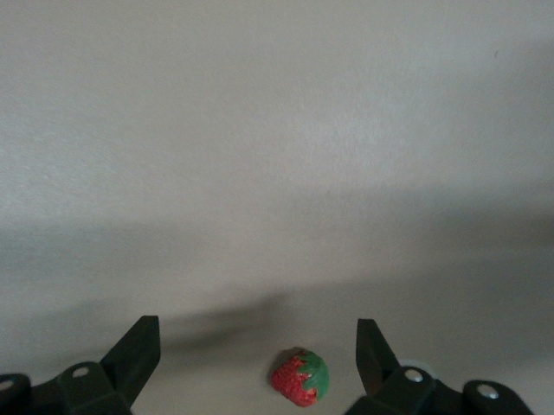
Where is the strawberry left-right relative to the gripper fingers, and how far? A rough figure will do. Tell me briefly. Estimate: 1 inch right.
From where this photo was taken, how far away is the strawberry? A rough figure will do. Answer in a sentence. That's 8 inches.
